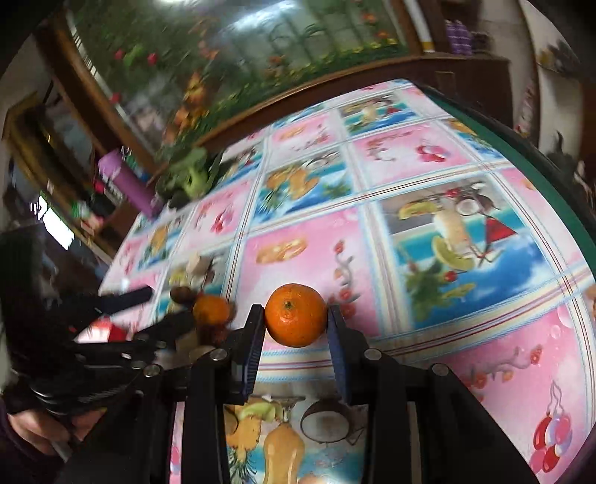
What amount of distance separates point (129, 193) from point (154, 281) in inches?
12.05

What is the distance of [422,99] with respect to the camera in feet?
0.944

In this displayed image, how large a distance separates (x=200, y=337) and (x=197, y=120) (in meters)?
1.297

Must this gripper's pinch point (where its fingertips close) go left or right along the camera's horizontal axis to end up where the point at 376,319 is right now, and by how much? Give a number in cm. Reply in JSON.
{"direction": "right", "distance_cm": 5.1}

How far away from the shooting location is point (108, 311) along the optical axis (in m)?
0.153

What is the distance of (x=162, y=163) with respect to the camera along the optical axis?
1233 millimetres

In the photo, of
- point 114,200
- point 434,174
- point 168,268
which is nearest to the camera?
point 434,174

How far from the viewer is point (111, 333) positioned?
0.223m

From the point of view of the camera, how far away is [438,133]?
22.5 centimetres

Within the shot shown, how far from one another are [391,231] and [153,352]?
0.195m

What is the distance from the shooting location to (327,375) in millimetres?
126

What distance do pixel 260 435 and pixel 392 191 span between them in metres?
0.228

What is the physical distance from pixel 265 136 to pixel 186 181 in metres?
0.188

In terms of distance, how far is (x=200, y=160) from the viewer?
1.235 feet

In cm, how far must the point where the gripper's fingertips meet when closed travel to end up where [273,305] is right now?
2.6

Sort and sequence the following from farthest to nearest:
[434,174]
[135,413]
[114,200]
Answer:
[114,200], [434,174], [135,413]

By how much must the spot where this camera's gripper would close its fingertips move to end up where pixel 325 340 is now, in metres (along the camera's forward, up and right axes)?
(0.013, -0.022, 0.018)

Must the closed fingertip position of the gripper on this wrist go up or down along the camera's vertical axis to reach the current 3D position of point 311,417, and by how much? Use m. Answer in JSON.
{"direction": "down", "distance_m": 0.063}

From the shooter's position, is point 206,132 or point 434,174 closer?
point 434,174

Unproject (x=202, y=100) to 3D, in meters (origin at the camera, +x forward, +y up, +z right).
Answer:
(0.971, 0.819, -0.505)

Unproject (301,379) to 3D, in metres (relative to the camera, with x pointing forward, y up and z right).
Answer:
(0.131, -0.082, 0.004)

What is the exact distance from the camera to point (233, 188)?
356mm

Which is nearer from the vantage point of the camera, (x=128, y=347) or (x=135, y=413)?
(x=135, y=413)

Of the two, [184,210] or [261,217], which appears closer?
[261,217]

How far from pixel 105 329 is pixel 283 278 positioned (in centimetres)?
30.6

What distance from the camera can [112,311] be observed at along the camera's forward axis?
0.515 feet

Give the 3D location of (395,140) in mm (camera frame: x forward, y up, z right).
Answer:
(251, 144, 130)
